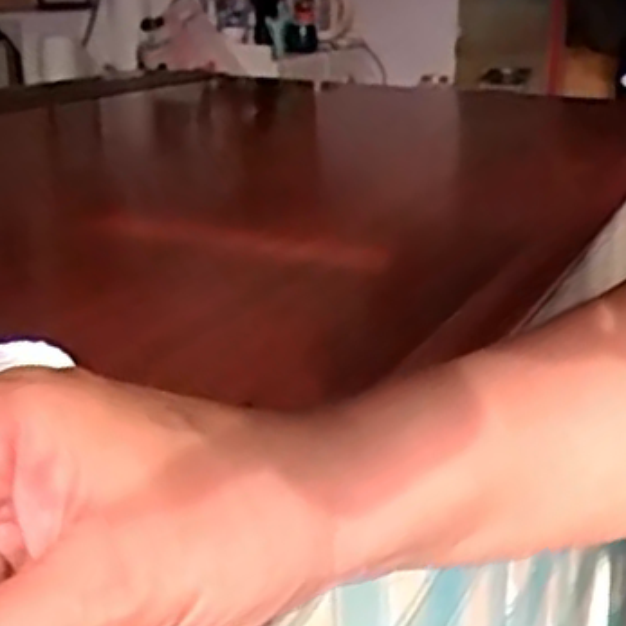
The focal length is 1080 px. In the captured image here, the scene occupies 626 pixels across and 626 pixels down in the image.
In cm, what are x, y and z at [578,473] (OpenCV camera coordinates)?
(7.1, 4.3, 28.5)

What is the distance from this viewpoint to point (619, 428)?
291mm

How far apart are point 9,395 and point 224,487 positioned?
0.051 m

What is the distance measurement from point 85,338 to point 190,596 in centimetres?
53.1

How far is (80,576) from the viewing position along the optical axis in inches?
9.00

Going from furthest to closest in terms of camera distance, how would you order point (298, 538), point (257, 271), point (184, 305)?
point (257, 271), point (184, 305), point (298, 538)

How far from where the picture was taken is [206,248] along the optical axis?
38.27 inches

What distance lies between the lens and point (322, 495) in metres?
0.252

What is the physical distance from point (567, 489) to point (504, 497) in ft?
0.068

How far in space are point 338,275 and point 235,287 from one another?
91 millimetres

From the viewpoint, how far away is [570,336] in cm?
29.9

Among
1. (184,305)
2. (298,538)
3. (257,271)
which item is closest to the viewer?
(298,538)

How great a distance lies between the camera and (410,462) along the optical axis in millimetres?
264

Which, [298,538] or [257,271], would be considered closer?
[298,538]

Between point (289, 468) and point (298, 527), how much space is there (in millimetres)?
14

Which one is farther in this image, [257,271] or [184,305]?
[257,271]

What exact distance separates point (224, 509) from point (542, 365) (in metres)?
0.100

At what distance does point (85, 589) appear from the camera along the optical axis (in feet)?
0.744

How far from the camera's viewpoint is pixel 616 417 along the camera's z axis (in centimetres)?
29.1

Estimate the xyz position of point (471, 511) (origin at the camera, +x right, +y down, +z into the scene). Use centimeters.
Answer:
(4.1, 5.1, 27.3)

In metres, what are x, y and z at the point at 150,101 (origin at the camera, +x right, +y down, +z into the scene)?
(-0.415, -0.546, 2.873)

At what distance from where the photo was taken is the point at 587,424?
0.287m
